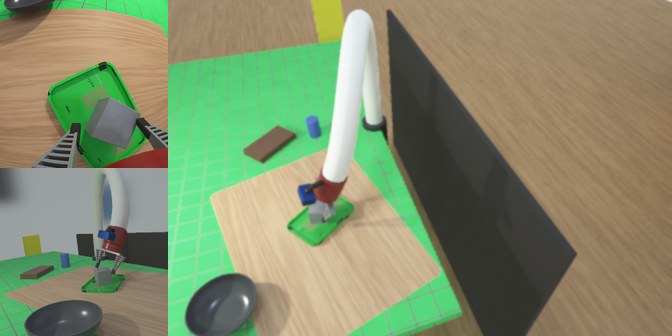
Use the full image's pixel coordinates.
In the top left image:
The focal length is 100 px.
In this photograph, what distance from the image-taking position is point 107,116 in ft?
0.337

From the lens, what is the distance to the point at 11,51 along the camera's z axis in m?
0.154

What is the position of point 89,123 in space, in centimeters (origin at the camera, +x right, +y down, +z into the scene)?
(0.6, 5.4, 13.2)

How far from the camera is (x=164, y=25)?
0.248 meters

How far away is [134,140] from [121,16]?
0.282 metres

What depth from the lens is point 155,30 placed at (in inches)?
8.88

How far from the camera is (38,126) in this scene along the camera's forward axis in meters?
0.136

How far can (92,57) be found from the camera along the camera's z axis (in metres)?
0.171

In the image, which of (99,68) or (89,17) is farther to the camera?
(89,17)

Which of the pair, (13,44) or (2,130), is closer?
(2,130)

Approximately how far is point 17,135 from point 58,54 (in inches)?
5.92

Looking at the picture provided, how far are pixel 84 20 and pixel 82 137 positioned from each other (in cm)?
21.9

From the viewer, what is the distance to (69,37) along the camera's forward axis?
6.86 inches

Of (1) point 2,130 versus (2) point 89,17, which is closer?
(1) point 2,130

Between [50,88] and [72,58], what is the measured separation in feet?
0.204

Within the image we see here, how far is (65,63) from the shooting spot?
0.163 m

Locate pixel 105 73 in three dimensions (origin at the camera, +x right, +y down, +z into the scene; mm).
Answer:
(36, -17, 165)
